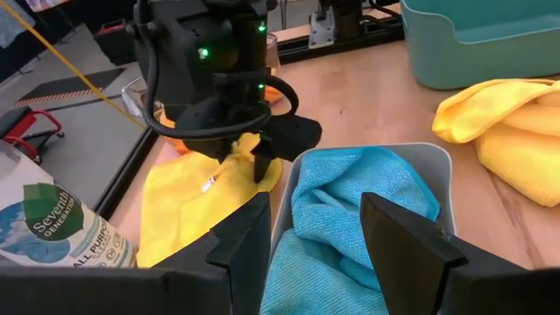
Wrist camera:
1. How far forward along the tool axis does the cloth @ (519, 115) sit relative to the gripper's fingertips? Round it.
Approx. 8 in.
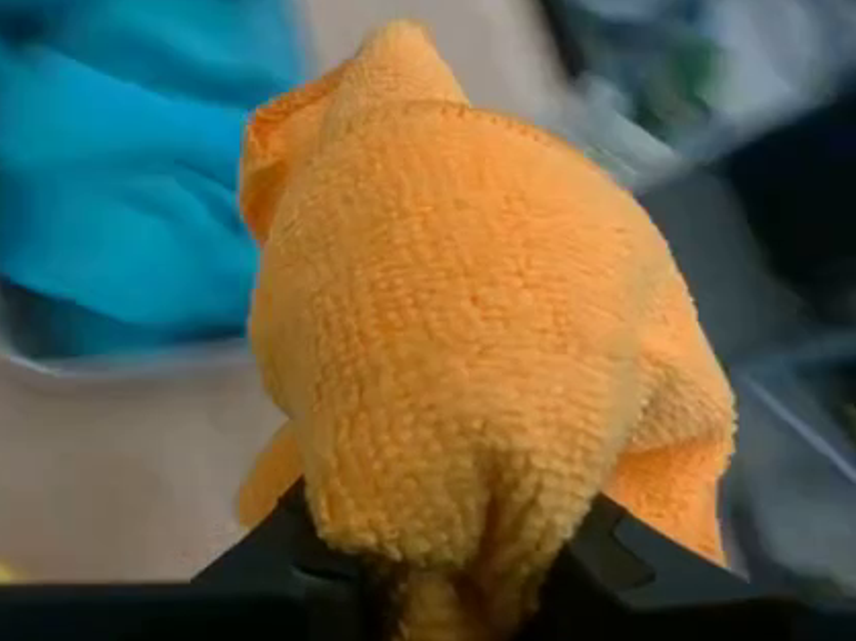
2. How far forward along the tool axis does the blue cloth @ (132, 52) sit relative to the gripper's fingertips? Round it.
Approx. 7 in.
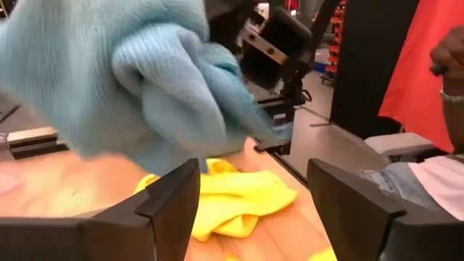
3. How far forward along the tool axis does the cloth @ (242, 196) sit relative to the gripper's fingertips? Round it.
Approx. 9 in.
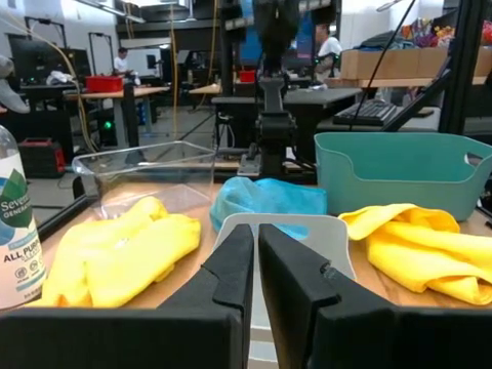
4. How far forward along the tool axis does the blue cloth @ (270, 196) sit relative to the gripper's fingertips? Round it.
Approx. 16 in.
